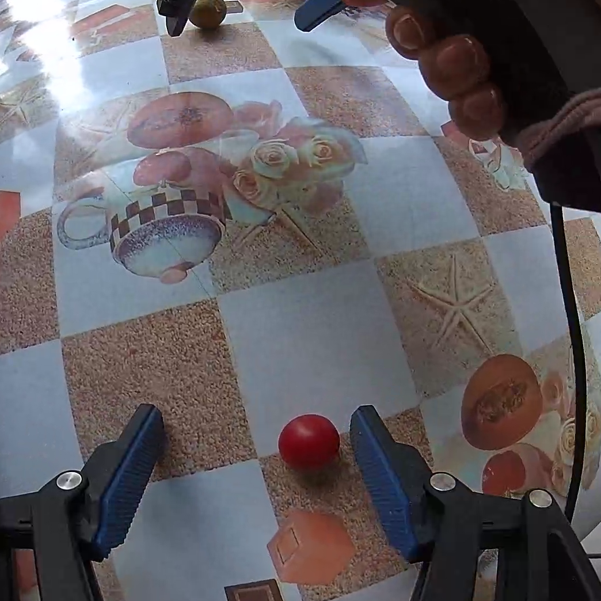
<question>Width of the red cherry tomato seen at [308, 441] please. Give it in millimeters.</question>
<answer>about 20 millimeters</answer>
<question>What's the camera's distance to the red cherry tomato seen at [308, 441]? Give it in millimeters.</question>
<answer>about 108 millimeters</answer>
